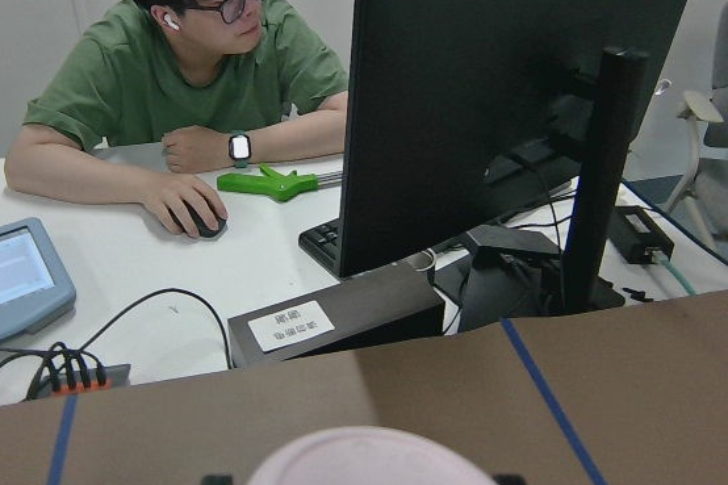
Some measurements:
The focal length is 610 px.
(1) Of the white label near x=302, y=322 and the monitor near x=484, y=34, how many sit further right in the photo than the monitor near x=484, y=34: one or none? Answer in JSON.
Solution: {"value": "none"}
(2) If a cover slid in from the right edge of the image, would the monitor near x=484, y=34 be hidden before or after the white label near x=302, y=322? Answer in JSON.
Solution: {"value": "before"}
